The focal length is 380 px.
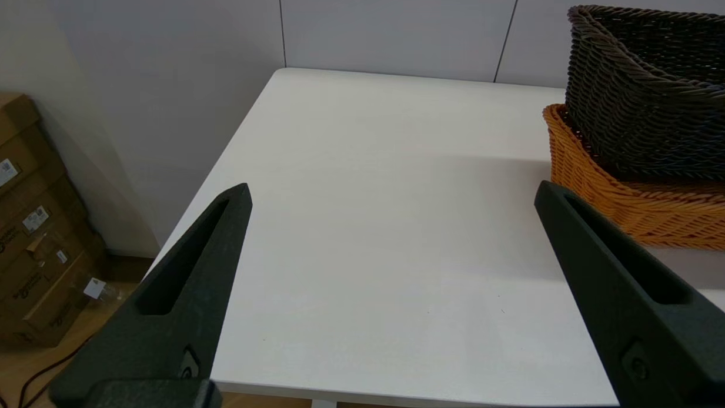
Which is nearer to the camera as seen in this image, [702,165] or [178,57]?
[702,165]

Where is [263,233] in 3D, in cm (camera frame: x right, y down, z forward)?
(-10.2, 3.1, 39.2)

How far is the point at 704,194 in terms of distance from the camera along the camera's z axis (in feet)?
1.057

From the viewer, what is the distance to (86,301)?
1098 mm

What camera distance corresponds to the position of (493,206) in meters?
0.443

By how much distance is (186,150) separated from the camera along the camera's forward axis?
85.8cm

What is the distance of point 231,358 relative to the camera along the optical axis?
0.291 metres

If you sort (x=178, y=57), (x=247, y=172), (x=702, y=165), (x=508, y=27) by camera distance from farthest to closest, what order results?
(x=178, y=57)
(x=508, y=27)
(x=247, y=172)
(x=702, y=165)

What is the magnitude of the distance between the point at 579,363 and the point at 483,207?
0.634ft

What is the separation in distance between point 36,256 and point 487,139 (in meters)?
1.035

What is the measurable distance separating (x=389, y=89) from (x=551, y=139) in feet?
1.026

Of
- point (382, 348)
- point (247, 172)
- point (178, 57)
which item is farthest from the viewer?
point (178, 57)

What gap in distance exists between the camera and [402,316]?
32.5 cm

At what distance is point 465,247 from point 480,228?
36mm

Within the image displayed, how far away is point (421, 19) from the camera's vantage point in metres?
0.648

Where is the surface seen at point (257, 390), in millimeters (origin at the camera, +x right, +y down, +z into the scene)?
(-78, 139, 281)

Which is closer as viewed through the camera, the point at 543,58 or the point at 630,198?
the point at 630,198

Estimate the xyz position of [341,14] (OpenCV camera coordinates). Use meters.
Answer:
(-0.036, -0.322, 0.650)

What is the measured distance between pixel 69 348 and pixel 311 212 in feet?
3.320

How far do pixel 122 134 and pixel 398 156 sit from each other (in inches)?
26.32

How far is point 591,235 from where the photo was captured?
0.303ft

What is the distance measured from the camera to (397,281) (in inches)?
13.93
